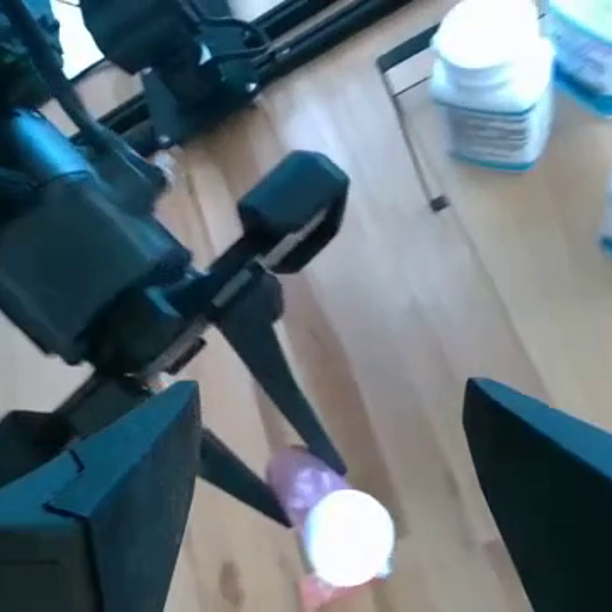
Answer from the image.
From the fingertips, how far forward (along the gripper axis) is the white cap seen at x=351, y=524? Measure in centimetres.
2.7 cm.
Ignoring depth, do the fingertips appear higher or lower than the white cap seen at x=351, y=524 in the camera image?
Higher.
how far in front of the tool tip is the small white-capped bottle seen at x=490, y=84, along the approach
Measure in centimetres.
15.5 cm.
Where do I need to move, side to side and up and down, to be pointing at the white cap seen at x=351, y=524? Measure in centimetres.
Right by 0.7 cm, down by 5.6 cm.
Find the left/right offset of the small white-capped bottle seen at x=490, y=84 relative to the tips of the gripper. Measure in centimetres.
Right by 7.5 cm.
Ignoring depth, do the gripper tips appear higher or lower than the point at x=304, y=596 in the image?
Higher.
